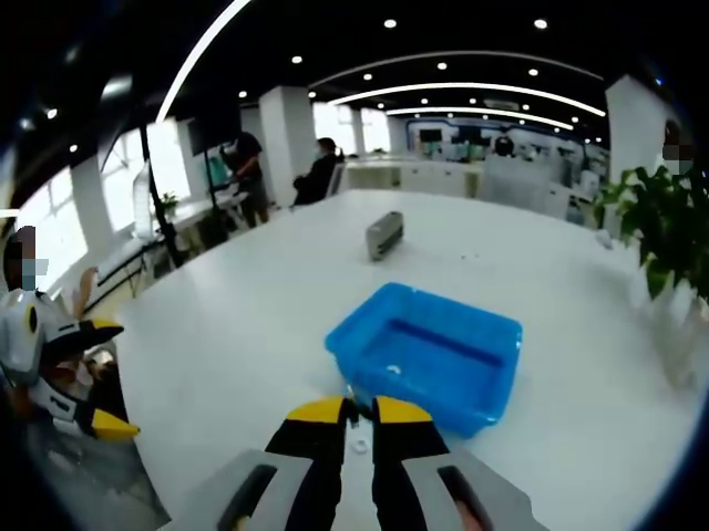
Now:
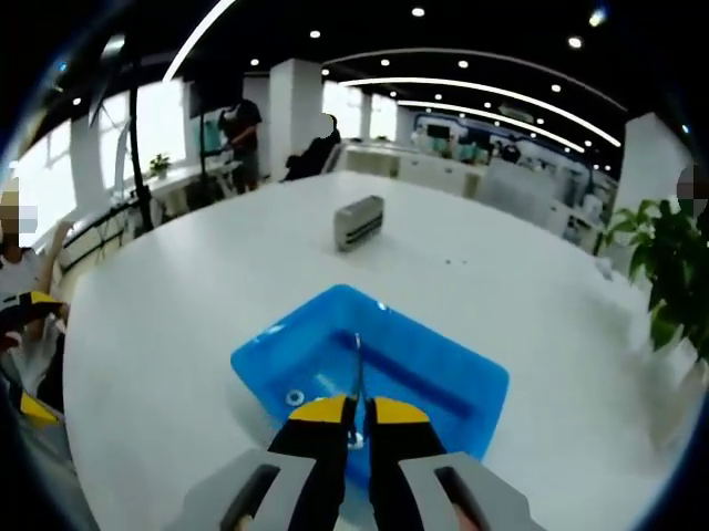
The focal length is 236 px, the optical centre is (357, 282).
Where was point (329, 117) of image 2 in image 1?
[326, 140]
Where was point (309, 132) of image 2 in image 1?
[308, 155]
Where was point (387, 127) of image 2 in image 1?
[380, 139]
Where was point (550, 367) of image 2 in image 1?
[560, 326]
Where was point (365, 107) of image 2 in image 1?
[356, 123]
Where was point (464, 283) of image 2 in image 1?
[480, 272]
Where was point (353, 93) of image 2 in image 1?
[342, 111]
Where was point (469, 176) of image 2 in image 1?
[468, 175]
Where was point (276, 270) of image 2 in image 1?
[324, 283]
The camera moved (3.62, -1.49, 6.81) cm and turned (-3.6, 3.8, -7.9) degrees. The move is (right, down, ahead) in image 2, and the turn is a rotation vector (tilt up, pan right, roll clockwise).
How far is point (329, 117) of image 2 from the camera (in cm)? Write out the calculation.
In image 1: (326, 140)
Lens distortion: too large to triangulate
Estimated depth ≈ 146.6 cm
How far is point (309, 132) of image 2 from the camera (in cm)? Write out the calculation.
In image 1: (308, 155)
Lens distortion: too large to triangulate
Estimated depth ≈ 326.4 cm
